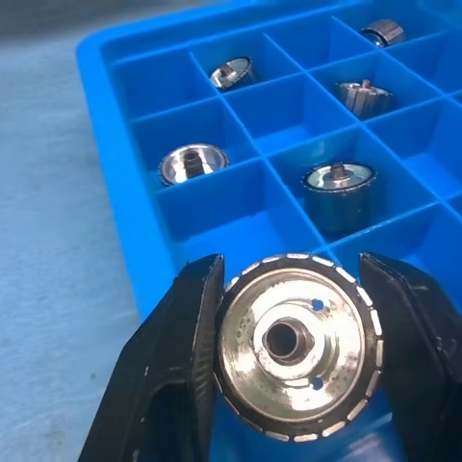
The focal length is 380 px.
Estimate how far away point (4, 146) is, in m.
0.256
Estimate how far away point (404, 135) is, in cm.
20.3
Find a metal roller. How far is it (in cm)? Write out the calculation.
Position in the image: (298, 365)
Endpoints: (298, 254), (298, 441)
Span in the image = 441 - 254 = 187 px
True span ≈ 4.3 cm
Distance = focal length · true span / span in the image = 380 · 4.3 / 187 = 8.7 cm
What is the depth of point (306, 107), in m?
0.227
